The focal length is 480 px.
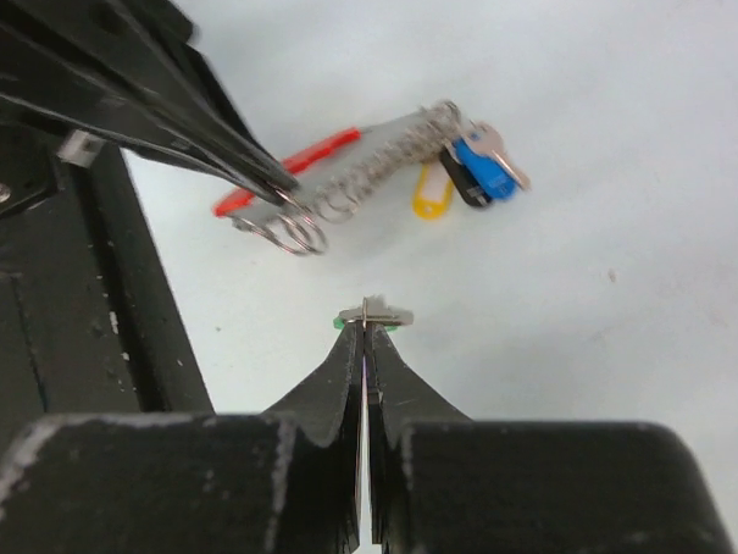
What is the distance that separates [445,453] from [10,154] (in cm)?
42.1

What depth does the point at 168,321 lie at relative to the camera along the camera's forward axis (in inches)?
12.36

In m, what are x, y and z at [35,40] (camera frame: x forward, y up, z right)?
(0.137, 0.069, -0.097)

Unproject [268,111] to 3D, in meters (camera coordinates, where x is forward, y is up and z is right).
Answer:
(0.329, 0.114, -0.069)

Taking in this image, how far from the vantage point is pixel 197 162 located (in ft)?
0.56

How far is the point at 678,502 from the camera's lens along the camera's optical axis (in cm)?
3.1

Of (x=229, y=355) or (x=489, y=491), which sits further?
(x=229, y=355)

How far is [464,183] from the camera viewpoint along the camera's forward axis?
0.936ft

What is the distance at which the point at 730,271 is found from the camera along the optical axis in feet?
0.86

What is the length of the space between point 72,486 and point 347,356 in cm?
8.1

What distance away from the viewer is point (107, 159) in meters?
0.35

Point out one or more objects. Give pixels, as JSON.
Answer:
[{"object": "keyring", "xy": [376, 166]}]

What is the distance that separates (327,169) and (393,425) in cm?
25.3

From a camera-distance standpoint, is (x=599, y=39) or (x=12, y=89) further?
(x=599, y=39)

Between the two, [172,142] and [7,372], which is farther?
[7,372]

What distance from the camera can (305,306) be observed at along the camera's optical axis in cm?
29.5

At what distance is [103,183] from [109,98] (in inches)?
8.78

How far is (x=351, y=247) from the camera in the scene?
0.982 feet
